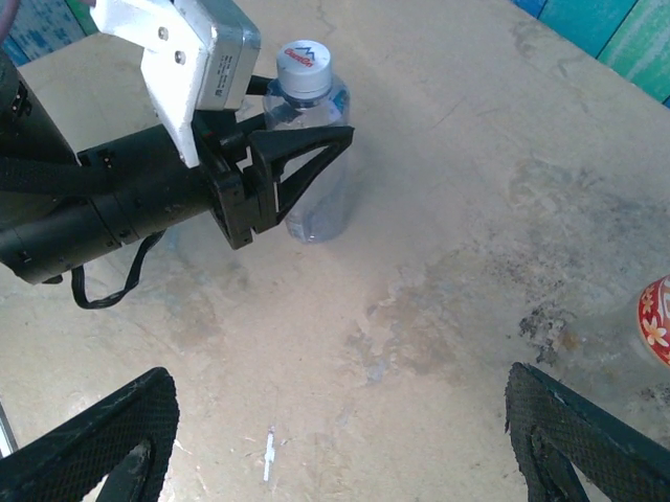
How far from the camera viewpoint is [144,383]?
8.2cm

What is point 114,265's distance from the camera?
0.379 metres

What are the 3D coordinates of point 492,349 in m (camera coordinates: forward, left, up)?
(0.344, -0.133, -0.085)

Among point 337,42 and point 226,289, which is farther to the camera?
point 337,42

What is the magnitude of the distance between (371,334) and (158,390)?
0.276 m

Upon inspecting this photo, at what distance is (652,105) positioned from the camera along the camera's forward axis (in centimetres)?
46.1

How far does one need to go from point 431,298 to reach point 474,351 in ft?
0.186

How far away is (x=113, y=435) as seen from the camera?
0.231 ft

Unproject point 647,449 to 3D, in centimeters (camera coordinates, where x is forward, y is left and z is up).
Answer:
(5.8, -4.5, -2.9)

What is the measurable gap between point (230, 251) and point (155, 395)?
30.6cm

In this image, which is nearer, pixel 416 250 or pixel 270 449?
pixel 270 449

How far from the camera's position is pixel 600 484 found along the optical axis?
0.062 m

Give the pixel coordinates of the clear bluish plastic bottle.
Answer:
(318,212)

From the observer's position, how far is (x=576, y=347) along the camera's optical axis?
0.345 m

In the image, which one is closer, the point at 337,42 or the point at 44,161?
the point at 44,161

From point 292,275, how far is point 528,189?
251mm

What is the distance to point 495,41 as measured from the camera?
0.506 m

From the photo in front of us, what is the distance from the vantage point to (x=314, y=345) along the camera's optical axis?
1.137 feet
